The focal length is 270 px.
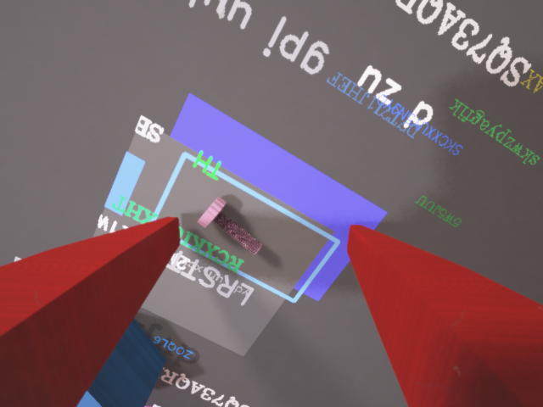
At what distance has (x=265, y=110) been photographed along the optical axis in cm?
10.7

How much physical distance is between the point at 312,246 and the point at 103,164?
3.96 inches

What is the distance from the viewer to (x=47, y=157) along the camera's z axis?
0.383 feet

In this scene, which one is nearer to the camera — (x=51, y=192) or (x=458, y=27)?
(x=458, y=27)

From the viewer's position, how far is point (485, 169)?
111 millimetres

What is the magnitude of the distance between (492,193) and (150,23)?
155 millimetres

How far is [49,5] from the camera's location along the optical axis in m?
0.099

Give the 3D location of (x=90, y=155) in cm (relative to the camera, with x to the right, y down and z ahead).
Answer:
(-7.9, -2.1, 11.6)

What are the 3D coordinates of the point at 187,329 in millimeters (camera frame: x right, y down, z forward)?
(-45, 68, 143)

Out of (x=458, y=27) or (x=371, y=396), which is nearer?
(x=458, y=27)

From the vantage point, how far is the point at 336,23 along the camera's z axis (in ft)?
0.319

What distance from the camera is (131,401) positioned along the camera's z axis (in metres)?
0.121

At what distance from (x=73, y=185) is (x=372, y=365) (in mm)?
176

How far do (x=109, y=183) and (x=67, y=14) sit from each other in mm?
65

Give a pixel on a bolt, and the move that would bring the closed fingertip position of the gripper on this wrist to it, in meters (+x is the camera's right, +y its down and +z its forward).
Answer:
(228,225), offset (-0.015, -0.004, -0.005)

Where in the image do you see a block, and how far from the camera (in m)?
(126, 372), 0.125 m

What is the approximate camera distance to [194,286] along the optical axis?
134mm

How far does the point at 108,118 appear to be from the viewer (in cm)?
11.1

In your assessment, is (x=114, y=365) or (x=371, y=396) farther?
(x=371, y=396)
